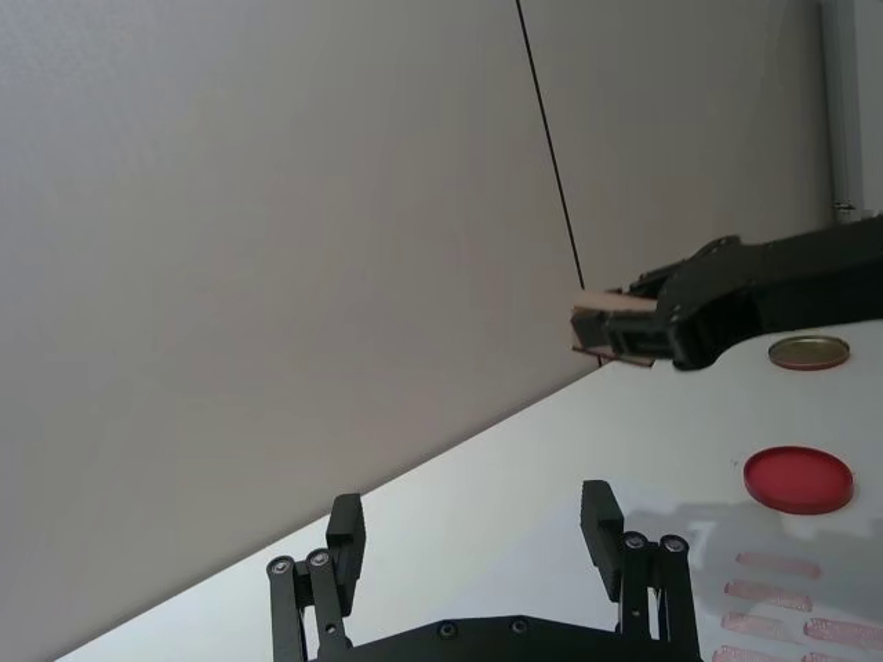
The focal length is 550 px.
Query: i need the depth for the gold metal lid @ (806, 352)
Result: Approximately 21.0 in.
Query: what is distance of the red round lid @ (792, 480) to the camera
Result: Approximately 14.7 in.
